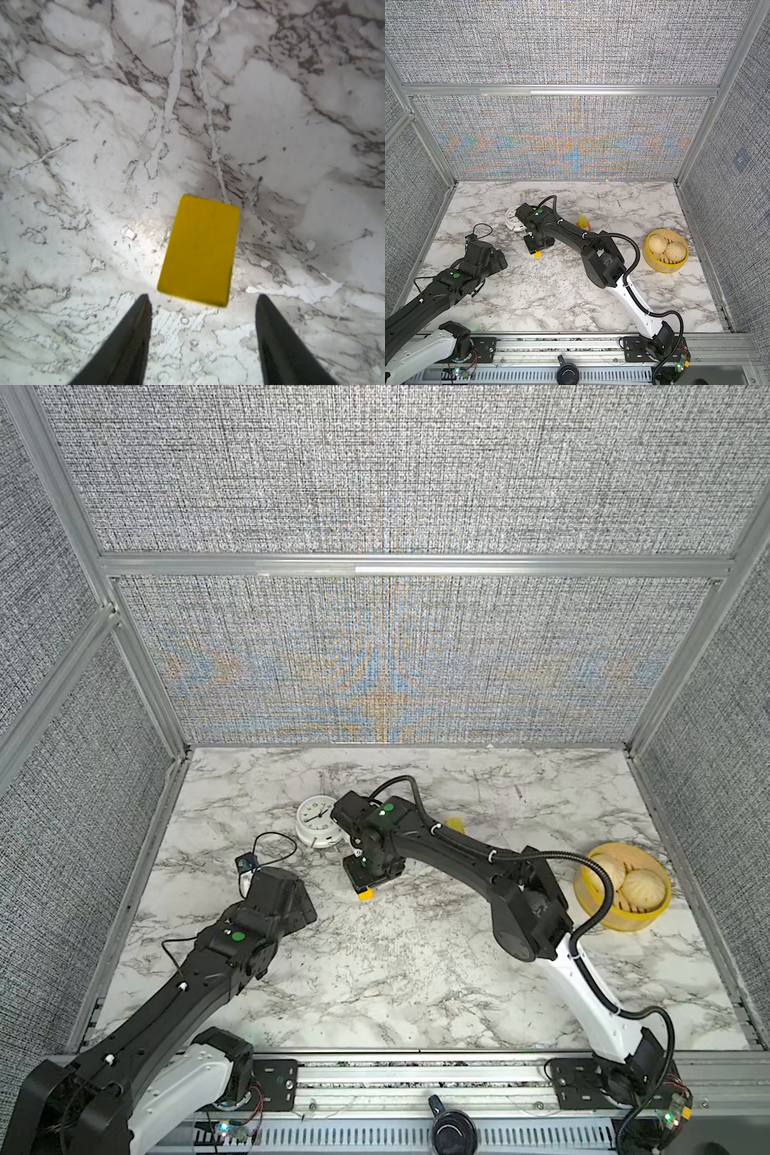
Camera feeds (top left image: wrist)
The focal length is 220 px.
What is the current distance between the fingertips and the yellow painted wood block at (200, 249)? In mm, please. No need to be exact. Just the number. 25
